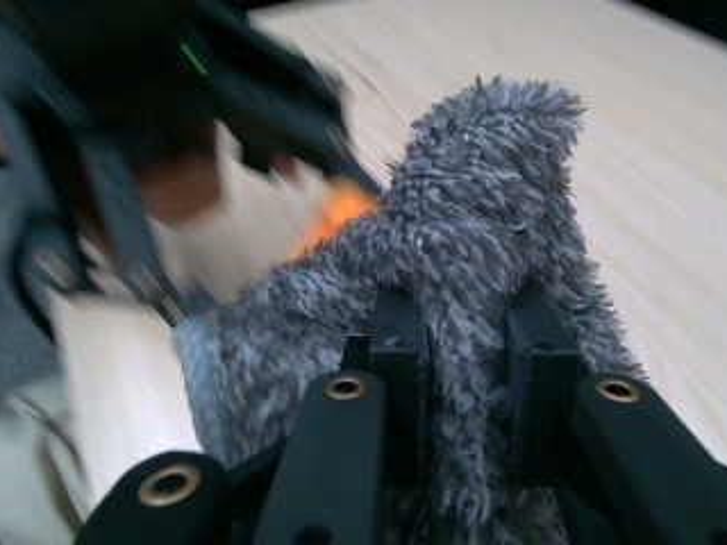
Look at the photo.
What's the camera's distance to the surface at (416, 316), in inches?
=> 3 in
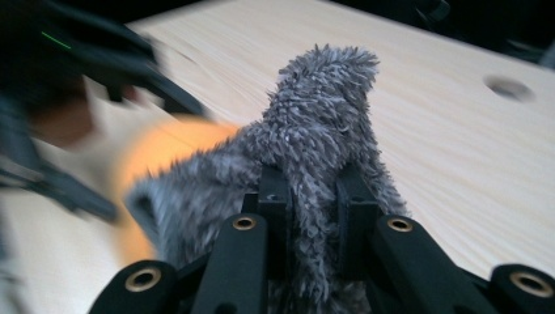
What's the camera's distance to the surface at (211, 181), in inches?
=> 4 in
